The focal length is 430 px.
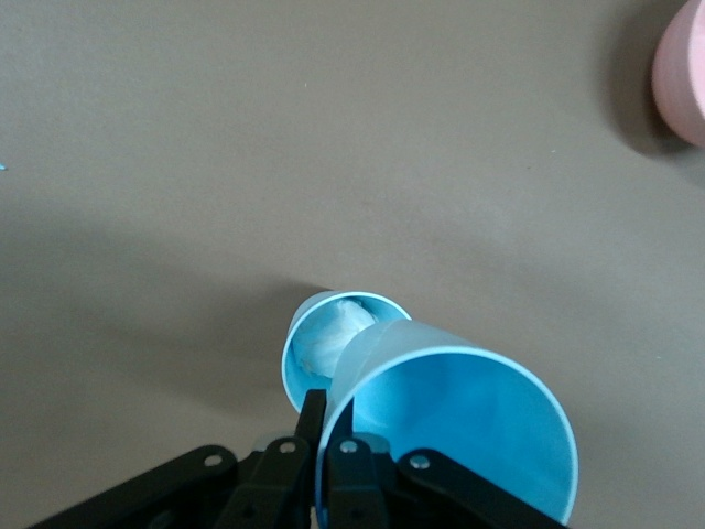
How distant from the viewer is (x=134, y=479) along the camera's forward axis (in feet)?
0.34

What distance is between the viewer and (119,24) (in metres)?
0.26

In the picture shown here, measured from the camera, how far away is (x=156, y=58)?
263mm

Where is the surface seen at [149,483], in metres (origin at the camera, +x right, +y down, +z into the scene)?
(-0.049, 0.051, 0.101)

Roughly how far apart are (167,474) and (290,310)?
18.9 centimetres

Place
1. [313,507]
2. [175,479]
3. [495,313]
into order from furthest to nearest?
[495,313], [313,507], [175,479]

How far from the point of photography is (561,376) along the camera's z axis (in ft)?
1.12

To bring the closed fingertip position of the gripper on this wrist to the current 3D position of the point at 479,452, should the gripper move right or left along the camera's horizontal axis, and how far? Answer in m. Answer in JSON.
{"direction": "right", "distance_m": 0.059}

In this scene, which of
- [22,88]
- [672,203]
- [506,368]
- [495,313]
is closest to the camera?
[506,368]

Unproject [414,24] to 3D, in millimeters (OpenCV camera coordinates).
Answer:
(41, -170, 295)

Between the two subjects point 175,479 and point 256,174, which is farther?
point 256,174

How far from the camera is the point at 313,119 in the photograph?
0.28m

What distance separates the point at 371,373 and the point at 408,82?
0.24 metres

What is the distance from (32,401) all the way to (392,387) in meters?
0.23

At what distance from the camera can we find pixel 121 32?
0.845 feet

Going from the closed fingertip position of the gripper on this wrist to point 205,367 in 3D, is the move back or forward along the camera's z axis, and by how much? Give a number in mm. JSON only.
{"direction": "forward", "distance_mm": 118}

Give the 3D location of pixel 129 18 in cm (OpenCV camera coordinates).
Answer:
(-13.8, -15.3, 25.8)

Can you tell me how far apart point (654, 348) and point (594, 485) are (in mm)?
127

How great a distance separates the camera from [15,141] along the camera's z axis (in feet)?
0.82

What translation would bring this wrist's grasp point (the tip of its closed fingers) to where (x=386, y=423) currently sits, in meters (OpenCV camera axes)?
(0.024, 0.010, 0.035)

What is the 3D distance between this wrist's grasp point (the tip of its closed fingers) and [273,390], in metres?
0.14

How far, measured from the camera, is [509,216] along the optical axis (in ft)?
1.05

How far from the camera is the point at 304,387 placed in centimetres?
25.8

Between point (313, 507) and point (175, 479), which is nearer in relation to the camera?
point (175, 479)

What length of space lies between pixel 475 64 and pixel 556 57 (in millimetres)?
68

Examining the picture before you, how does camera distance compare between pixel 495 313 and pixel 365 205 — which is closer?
pixel 365 205

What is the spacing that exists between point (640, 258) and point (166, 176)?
36.7 centimetres
